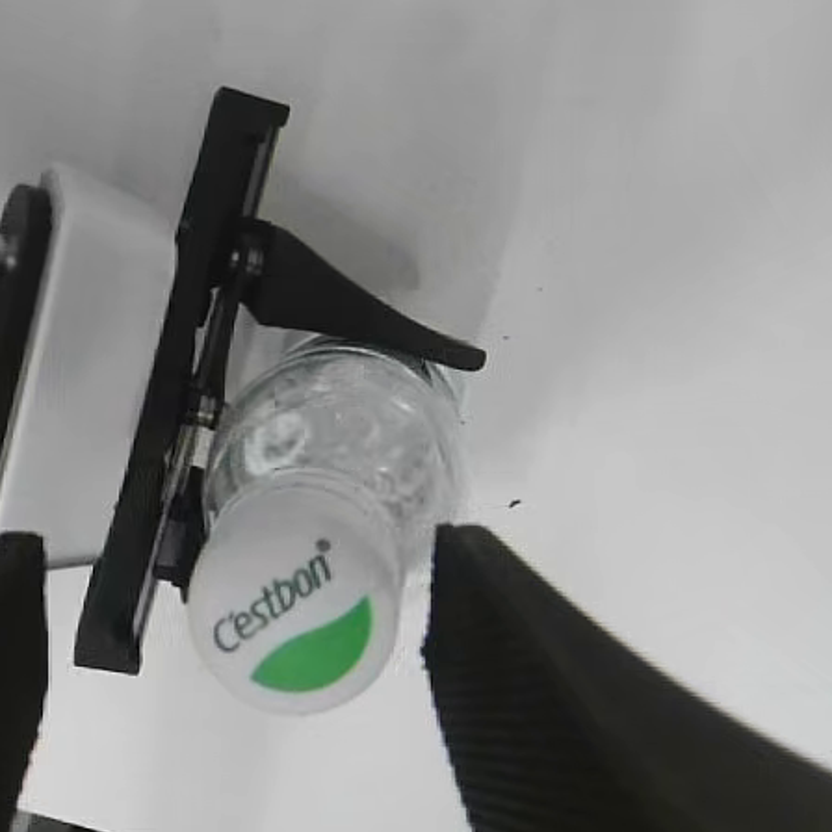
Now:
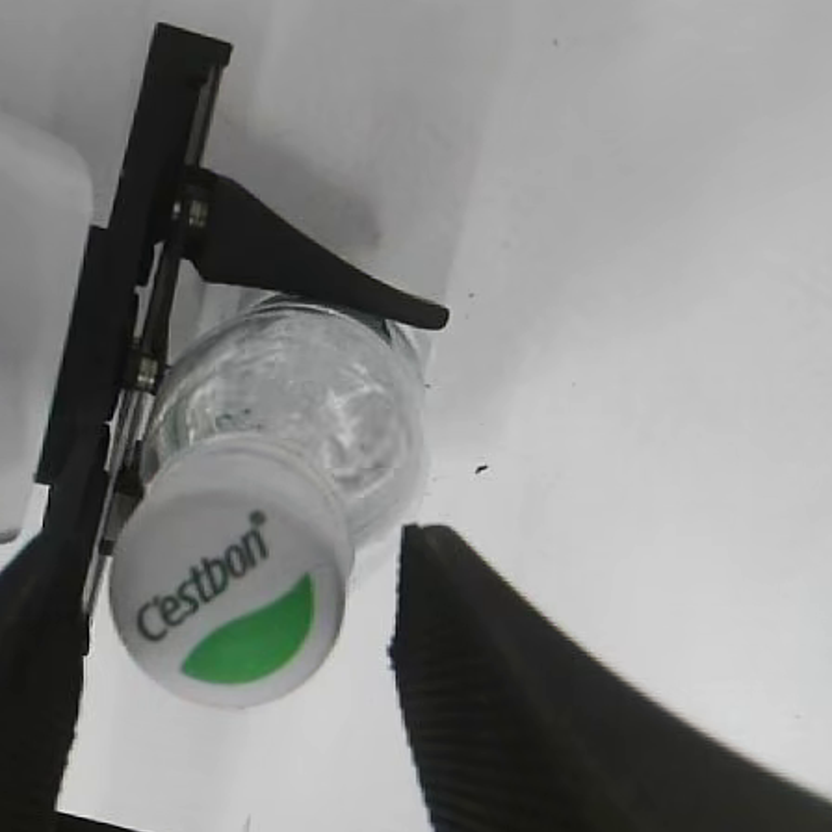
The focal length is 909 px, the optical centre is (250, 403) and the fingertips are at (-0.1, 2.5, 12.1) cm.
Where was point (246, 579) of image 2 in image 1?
[312, 599]
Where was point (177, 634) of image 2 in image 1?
[248, 646]
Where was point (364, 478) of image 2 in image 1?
[407, 505]
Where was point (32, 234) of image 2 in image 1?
[123, 291]
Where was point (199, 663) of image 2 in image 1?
[268, 672]
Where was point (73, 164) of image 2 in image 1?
[162, 229]
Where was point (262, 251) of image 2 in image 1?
[315, 298]
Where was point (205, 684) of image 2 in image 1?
[272, 691]
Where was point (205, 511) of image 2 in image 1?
[274, 538]
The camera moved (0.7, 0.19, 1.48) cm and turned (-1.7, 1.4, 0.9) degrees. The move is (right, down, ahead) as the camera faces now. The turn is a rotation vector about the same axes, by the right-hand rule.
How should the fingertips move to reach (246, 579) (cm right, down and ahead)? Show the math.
In image 1: (312, 599)
Lens distortion: small
Corrected for the turn = (312, 599) rotated by (1.7, -1.4, -0.9) degrees = (292, 570)
Parallax in x = 292 - 246 = 46 px
Pixels from centre = 292 - 250 = 42 px
Depth = (focal length * move right - pixels from centre * move ahead) / parallax = (909 * 0.7 - 42 * 1.48) / 46 = (636.3 - 62.16) / 46 = 574.14 / 46 = 12.5 cm
Right of the camera = (x - centre x) * depth / focal length = (246 - 250) * 12.5 / 909 = -0.1 cm
Down from the camera = (y - centre y) * depth / focal length = (579 - 403) * 12.5 / 909 = 2.4 cm
From the fingertips = (right, down, depth) - fingertips = (-0.1, 2.4, 12.5) - (-0.1, 2.5, 12.1) = (0.0, -0.1, 0.4) cm
Between the fingers? yes
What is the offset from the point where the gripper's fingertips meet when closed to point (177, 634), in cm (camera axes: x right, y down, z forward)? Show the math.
In image 1: (248, 646)
Lens distortion: small
Corrected for the turn = (248, 646) rotated by (1.7, -1.4, -0.9) degrees = (229, 618)
Parallax in x = 229 - 177 = 52 px
Pixels from centre = 229 - 250 = -21 px
Depth = (focal length * move right - pixels from centre * move ahead) / parallax = (909 * 0.7 - (-21) * 1.48) / 52 = (636.3 - (-31.08)) / 52 = 667.38 / 52 = 12.8 cm
Right of the camera = (x - centre x) * depth / focal length = (177 - 250) * 12.8 / 909 = -1.0 cm
Down from the camera = (y - centre y) * depth / focal length = (634 - 403) * 12.8 / 909 = 3.3 cm
From the fingertips = (right, down, depth) - fingertips = (-1.0, 3.3, 12.8) - (-0.1, 2.5, 12.1) = (-0.9, 0.8, 0.7) cm
Between the fingers? yes
